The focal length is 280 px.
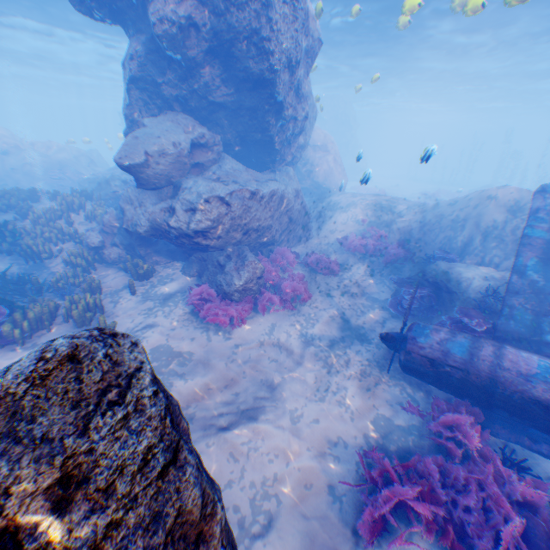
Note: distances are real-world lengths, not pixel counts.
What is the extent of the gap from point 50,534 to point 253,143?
12.6 meters

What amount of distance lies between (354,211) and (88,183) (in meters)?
17.8

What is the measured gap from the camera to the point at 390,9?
56.1ft

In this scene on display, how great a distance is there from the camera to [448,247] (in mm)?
11492

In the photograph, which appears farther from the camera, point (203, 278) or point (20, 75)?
point (20, 75)

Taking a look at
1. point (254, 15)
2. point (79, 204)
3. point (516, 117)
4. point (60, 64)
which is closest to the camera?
point (254, 15)

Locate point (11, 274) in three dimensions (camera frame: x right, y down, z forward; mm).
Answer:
(-8545, -14, 8922)

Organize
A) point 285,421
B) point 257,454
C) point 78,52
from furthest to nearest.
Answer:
1. point 78,52
2. point 285,421
3. point 257,454

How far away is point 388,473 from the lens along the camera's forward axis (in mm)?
4887

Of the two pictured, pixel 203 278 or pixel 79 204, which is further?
pixel 79 204

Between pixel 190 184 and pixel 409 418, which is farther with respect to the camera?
pixel 190 184

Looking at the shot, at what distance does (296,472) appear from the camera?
16.2 feet

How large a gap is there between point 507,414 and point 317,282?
6.81 metres

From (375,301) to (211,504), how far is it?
32.0ft

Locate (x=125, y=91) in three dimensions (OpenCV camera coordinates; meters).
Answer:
(-5.55, -6.79, 10.17)

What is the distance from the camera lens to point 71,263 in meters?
9.86

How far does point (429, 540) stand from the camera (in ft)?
13.7

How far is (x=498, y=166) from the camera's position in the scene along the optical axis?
4681cm

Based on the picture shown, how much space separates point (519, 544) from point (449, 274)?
7114 millimetres

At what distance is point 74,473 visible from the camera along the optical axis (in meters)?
1.18

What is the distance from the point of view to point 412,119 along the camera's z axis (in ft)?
230

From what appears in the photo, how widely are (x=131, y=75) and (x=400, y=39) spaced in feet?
72.8

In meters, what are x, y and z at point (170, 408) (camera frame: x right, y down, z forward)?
(-0.58, 0.75, 1.54)
